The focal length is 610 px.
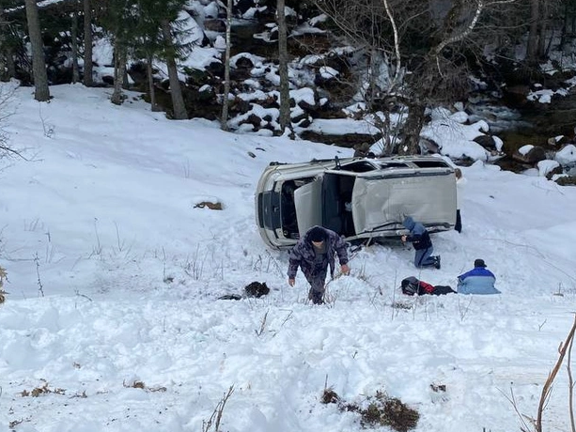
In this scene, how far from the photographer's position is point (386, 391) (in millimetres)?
4111

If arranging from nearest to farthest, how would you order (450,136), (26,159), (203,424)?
1. (203,424)
2. (26,159)
3. (450,136)

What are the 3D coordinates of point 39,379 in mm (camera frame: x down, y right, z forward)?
(1164, -1760, 4389)

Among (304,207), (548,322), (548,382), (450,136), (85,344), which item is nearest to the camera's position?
(548,382)

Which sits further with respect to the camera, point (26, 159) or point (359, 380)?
point (26, 159)

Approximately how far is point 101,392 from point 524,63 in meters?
29.9

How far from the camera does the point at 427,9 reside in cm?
1861

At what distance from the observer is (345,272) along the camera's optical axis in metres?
8.71

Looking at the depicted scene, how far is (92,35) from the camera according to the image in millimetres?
25751

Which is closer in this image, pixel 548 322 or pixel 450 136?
pixel 548 322

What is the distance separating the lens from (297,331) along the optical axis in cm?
540

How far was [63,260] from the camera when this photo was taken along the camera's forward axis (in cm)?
1068

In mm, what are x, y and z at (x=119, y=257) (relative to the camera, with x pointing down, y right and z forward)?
(753, -3030, 11069)

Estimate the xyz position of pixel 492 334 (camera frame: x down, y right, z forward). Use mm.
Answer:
(1104, 1904, 5587)

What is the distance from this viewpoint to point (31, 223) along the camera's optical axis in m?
12.0

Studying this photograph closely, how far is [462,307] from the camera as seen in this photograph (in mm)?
7638

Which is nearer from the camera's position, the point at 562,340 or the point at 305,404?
the point at 305,404

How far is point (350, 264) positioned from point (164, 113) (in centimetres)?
1419

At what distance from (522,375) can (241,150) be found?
1547 cm

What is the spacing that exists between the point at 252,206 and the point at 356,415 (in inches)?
400

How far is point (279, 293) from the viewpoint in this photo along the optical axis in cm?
948

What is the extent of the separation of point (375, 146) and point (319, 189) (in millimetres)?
10690

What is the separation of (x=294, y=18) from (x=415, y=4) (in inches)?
557
